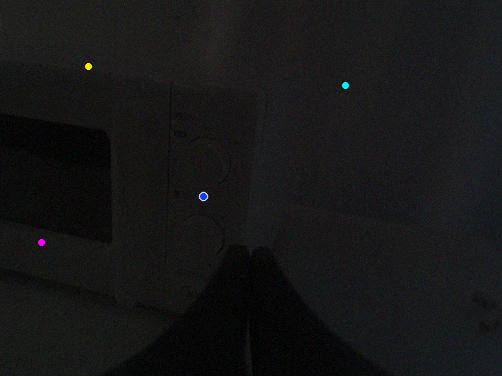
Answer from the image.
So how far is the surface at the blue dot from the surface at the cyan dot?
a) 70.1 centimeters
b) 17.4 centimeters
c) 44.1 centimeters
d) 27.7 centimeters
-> c
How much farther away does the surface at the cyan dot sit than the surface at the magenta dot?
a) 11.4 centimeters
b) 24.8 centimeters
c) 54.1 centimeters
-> b
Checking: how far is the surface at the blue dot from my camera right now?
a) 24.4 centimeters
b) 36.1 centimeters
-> b
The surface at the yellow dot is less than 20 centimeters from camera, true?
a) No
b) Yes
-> a
